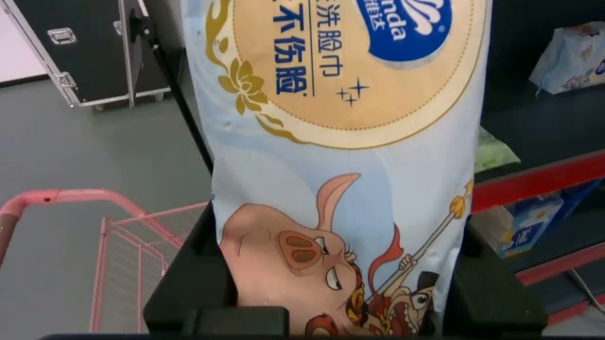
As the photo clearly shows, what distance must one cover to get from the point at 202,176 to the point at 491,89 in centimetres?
156.5

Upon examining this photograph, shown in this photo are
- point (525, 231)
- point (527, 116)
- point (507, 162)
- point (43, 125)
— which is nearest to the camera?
point (507, 162)

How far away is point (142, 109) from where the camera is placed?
92.17 inches

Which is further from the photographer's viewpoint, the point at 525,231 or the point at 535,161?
the point at 525,231

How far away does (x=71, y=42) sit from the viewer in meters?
1.969

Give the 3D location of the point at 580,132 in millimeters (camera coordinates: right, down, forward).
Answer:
(472, -70, 523)

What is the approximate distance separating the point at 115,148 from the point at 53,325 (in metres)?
1.126

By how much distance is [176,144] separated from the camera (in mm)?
2069

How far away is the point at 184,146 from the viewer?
2.049m

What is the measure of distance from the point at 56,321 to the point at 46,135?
4.823ft

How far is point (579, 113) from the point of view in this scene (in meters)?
0.562

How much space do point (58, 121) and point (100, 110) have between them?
295mm

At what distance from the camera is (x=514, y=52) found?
670 mm

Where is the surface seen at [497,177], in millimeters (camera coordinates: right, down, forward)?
(287, 4, 453)

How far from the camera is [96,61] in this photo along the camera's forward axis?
2084 millimetres

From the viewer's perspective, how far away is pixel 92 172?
1936 millimetres

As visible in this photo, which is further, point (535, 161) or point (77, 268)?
point (77, 268)

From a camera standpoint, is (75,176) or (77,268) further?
(75,176)

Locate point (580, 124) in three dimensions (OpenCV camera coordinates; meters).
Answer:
(0.487, -0.087, 0.539)

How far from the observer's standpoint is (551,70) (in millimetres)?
599

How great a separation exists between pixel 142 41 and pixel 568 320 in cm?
167.4

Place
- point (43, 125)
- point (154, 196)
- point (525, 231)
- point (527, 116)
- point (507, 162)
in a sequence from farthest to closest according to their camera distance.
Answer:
point (43, 125) → point (154, 196) → point (525, 231) → point (527, 116) → point (507, 162)

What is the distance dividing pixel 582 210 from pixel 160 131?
2234 millimetres
